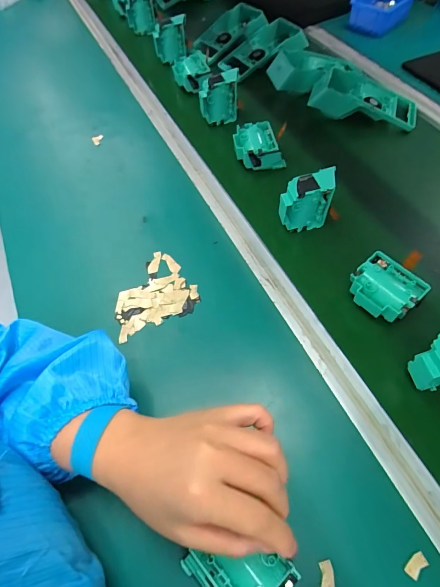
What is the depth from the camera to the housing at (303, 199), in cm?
47.6
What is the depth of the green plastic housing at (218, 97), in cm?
62.0
